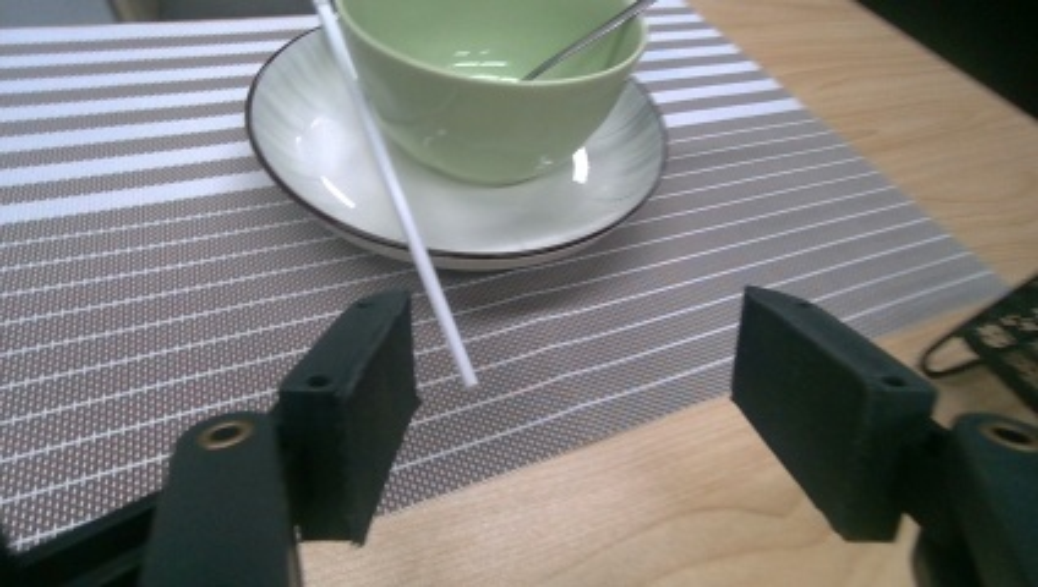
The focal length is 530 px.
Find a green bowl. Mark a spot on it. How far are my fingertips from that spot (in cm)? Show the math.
Where the fingertips would meet: at (565, 328), depth: about 11.4 cm
Green bowl: at (490, 128), depth: about 19.0 cm
Ahead = object depth - fingertip depth = 19.0 - 11.4 = 7.6 cm
Right of the fingertips: about -2.0 cm
Down from the fingertips: about -6.7 cm
Total distance = sqrt(ahead^2 + right^2 + down^2) = sqrt(7.6^2 + (-2.0)^2 + (-6.7)^2) = 10.3 cm
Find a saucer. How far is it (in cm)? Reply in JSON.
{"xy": [490, 226], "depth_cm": 22.5}
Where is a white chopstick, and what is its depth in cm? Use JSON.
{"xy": [444, 319], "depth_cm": 15.8}
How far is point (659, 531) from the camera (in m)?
0.165
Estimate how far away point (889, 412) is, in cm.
7.1
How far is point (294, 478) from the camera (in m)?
0.073
